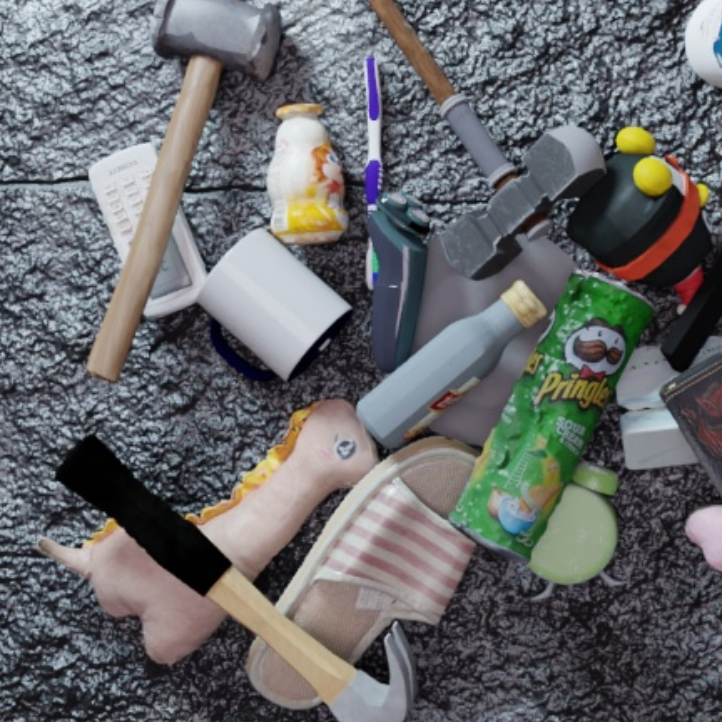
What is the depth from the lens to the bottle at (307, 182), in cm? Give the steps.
Edge pixels: (299, 103), (310, 244)
Real size across the line of sight ≈ 11.2 cm
Apparent size = √((310 - 299)² + (244 - 103)²) = 141 px
Focal length ≈ 1530 px
Distance = focal length · real size / apparent size = 1530 · 11.2 / 141 = 121.5 cm
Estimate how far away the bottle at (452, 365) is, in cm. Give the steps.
Edge pixels: (370, 435), (532, 292)
Real size across the line of sight ≈ 16.8 cm
Apparent size = √((532 - 370)² + (435 - 292)²) = 216 px
Distance = focal length · real size / apparent size = 1530 · 16.8 / 216 = 119.0 cm
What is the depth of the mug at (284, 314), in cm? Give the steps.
Edge pixels: (214, 265), (316, 356)
Real size across the line of sight ≈ 10.9 cm
Apparent size = √((316 - 214)² + (356 - 265)²) = 137 px
Distance = focal length · real size / apparent size = 1530 · 10.9 / 137 = 121.7 cm
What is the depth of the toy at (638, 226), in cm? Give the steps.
Edge pixels: (575, 205), (703, 279)
Real size across the line of sight ≈ 11.4 cm
Apparent size = √((703 - 575)² + (279 - 205)²) = 148 px
Distance = focal length · real size / apparent size = 1530 · 11.4 / 148 = 117.9 cm
